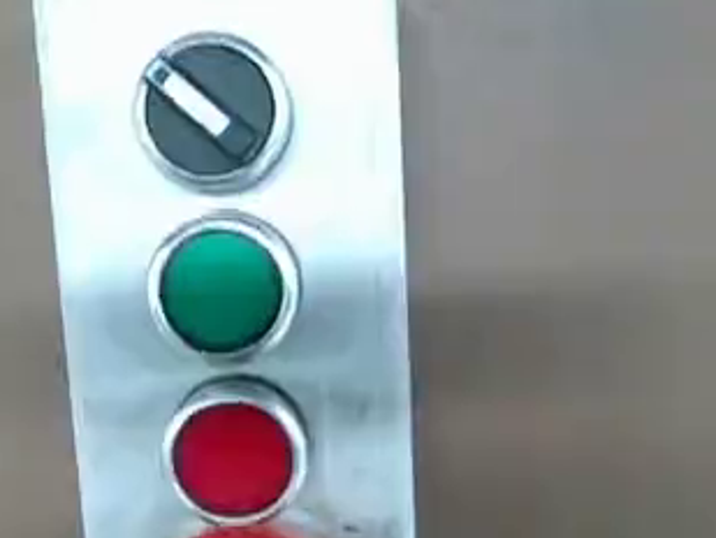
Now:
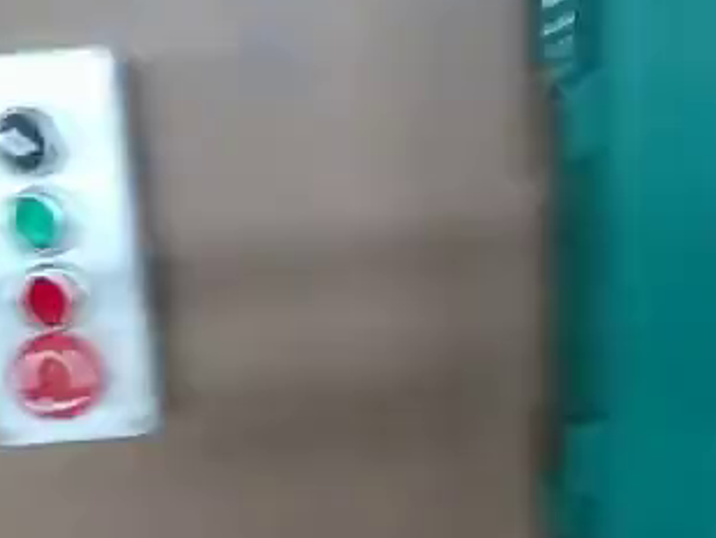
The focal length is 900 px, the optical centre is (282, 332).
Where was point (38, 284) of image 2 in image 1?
[216, 414]
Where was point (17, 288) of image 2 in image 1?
[176, 424]
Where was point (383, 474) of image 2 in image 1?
out of view
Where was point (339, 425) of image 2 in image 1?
out of view
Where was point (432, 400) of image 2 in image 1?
out of view
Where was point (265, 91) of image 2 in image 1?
[625, 59]
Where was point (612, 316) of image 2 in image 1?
out of view
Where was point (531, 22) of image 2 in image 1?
out of view
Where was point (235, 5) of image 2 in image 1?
out of view
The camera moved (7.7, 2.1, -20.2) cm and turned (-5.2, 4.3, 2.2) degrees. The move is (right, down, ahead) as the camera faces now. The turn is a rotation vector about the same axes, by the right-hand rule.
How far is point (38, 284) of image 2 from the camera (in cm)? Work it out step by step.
Match in image 1: (216, 414)
Lens distortion: small
With the camera's turn undone = (216, 414) rotated by (5.2, -4.3, -2.2) degrees = (150, 336)
Parallax in x = 150 - 38 = 112 px
Pixels from centre = 150 - 282 = -132 px
Depth = (focal length × move right - pixels from centre × move ahead) / parallax = (900 × 7.7 - (-132) × (-20.2)) / 112 = (6930 - 2666.4) / 112 = 4263.6 / 112 = 38.1 cm
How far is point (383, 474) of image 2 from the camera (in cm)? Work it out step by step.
Match in image 1: out of view, so can't triangulate
Depth by eye ≈ 48.6 cm
